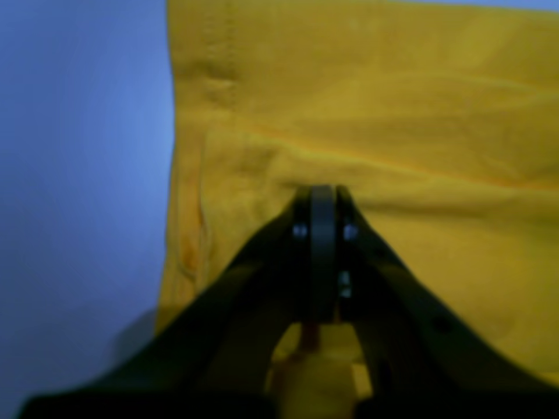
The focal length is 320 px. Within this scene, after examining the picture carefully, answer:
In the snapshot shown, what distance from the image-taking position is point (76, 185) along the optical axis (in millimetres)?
143

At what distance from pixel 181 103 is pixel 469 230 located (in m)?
0.134

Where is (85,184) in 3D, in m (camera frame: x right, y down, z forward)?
(-0.079, -0.010, 0.142)

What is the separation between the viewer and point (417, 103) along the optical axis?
128 millimetres

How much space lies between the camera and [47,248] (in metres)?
0.143

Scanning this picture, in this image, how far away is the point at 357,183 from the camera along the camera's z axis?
12.9cm

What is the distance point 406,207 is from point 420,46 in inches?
2.90

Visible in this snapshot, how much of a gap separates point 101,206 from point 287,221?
0.283 feet

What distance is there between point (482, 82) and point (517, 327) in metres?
0.105

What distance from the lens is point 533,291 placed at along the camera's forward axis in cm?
12.0

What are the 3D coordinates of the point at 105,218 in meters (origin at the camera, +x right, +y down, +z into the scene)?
(-0.070, 0.004, 0.140)

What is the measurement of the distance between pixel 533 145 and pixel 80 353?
0.680 ft

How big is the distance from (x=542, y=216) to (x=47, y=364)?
0.700 ft

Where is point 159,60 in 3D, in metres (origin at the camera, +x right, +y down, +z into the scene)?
(-0.050, -0.063, 0.142)

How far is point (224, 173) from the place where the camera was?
0.136 meters

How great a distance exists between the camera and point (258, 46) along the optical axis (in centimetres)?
13.8

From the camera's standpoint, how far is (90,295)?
0.454ft

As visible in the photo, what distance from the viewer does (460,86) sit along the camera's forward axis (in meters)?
0.125
